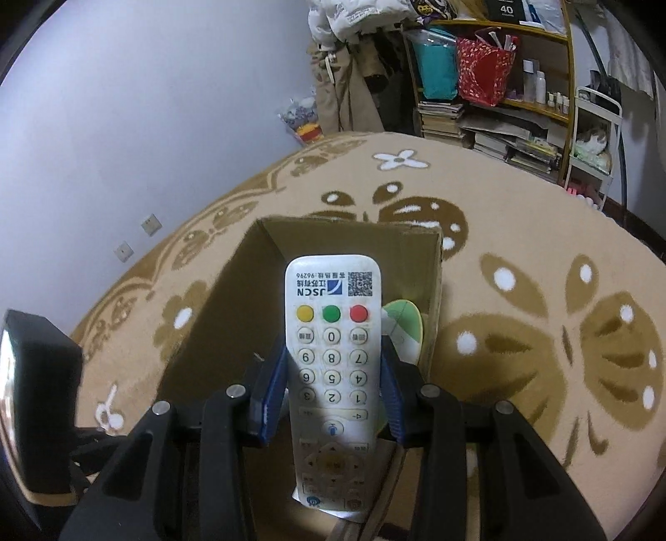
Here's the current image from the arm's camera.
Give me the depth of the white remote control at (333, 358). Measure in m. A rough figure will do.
0.10 m
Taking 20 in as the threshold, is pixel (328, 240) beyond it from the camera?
No
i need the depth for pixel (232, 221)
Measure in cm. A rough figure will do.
43 cm
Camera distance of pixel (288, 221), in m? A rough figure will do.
0.19 m
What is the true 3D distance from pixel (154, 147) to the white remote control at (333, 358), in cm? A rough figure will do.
126 cm
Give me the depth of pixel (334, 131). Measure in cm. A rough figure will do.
109 cm
